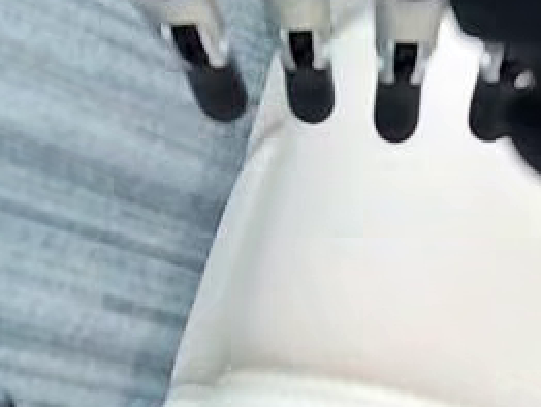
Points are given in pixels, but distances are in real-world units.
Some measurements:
distance pixel (521,143) to pixel (21,215) = 22.0 inches
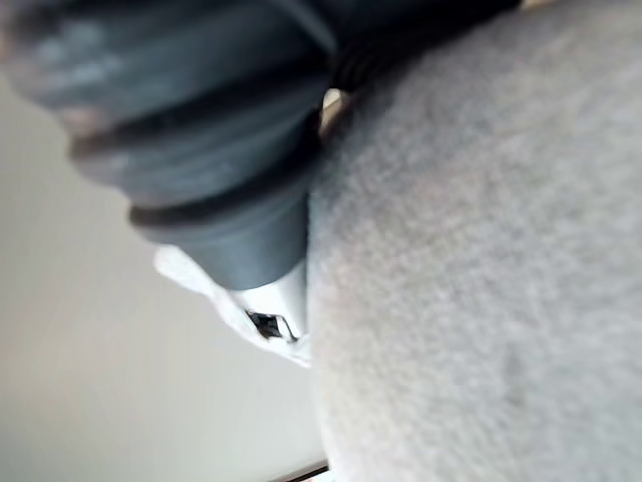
distance pixel (404,287) to pixel (131,215) = 2.5 inches
